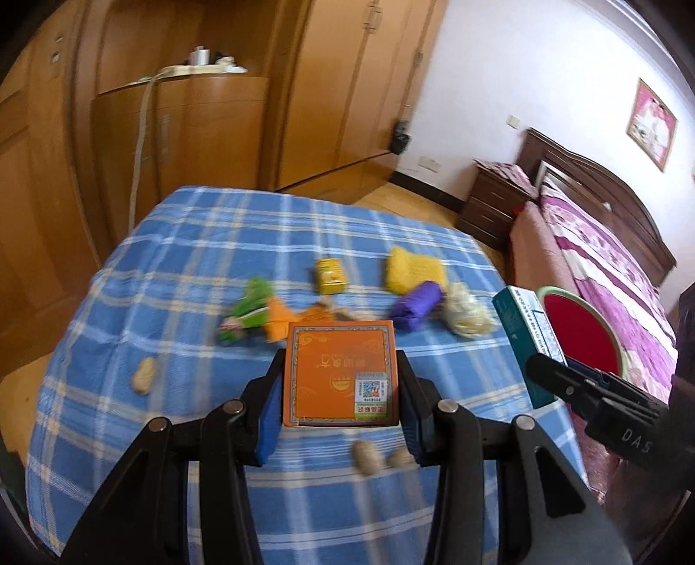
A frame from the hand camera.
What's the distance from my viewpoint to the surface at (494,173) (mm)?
About 1528 millimeters
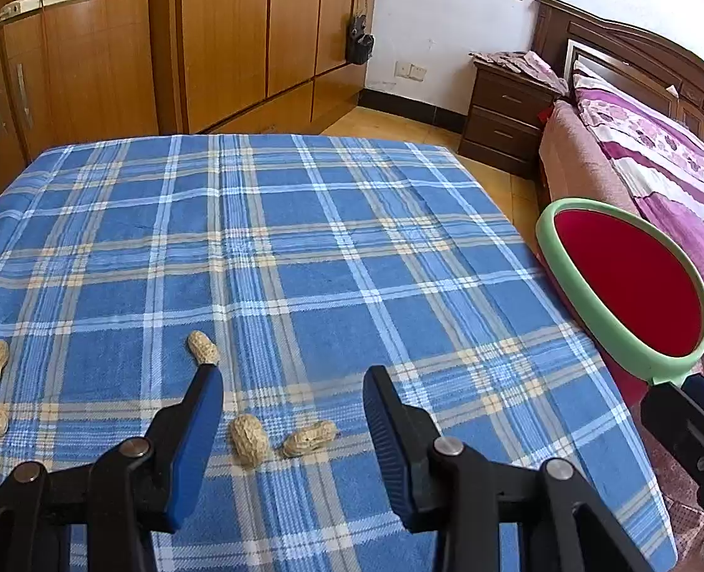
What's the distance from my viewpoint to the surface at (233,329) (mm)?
About 233 millimeters
